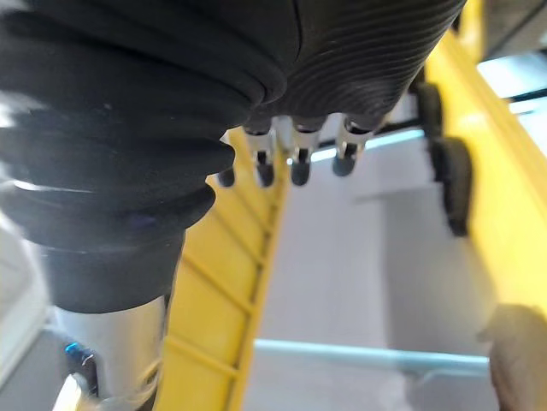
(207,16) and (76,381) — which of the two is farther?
(76,381)

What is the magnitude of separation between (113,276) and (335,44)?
0.254 ft

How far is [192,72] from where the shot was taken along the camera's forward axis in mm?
49

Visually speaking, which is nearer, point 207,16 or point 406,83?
point 207,16

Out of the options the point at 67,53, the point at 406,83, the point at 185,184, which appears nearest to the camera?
the point at 67,53

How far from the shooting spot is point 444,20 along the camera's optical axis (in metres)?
0.065

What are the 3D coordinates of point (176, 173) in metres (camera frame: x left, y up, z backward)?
(0.019, 0.009, -0.055)

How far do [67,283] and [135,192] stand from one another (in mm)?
25

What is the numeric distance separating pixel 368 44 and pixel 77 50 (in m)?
0.064

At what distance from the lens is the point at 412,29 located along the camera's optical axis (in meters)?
0.064

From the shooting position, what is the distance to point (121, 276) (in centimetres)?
6.2

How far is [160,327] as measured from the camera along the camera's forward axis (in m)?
0.078

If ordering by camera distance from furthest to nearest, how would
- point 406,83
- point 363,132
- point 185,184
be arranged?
point 363,132 → point 406,83 → point 185,184

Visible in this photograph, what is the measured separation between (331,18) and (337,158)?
0.123 meters

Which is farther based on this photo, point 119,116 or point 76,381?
point 76,381

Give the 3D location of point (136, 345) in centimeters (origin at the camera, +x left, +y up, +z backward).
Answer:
(3.7, -3.6, -7.4)

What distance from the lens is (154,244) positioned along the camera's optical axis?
6.1 cm

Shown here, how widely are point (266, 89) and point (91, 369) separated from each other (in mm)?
87

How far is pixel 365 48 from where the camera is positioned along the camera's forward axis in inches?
2.63

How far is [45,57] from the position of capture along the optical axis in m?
0.032

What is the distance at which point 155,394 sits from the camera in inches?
3.58

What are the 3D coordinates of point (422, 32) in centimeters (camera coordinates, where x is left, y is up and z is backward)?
(-4.0, 4.7, -6.6)

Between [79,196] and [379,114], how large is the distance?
10.3 cm
